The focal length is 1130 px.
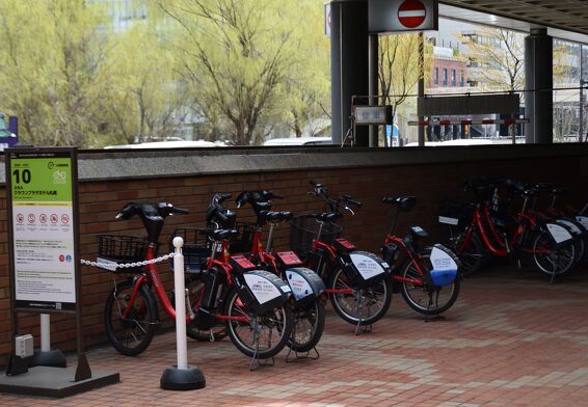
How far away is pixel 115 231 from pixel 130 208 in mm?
856

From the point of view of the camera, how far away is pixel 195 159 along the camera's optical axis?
36.0 ft

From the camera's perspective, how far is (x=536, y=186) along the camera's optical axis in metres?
14.9

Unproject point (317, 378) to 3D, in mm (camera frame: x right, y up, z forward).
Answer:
(169, -1262, 8158)

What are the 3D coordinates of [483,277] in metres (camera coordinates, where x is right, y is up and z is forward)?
(2.42, -0.95, 14.46)

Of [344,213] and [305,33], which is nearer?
[344,213]

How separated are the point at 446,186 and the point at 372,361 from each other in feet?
23.7

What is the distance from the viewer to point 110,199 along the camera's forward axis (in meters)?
9.75

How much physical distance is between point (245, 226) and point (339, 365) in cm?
189

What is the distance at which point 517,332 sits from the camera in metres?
10.1

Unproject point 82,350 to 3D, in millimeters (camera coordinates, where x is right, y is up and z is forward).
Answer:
(-1466, -1020, 7852)

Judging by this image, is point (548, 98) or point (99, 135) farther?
point (99, 135)

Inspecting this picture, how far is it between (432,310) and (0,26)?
3979 centimetres

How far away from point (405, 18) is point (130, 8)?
32.3 meters

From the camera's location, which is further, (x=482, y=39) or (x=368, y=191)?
(x=482, y=39)

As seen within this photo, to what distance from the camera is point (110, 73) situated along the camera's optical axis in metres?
48.4

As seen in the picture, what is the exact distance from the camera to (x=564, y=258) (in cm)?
1385

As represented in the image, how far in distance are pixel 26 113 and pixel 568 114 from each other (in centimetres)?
2297

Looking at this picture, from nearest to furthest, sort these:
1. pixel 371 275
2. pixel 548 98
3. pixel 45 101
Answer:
1. pixel 371 275
2. pixel 548 98
3. pixel 45 101

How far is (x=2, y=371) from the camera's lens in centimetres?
859

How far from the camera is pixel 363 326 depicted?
10.4 metres

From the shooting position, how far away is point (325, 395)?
298 inches

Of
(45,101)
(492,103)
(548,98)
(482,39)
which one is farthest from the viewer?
(482,39)
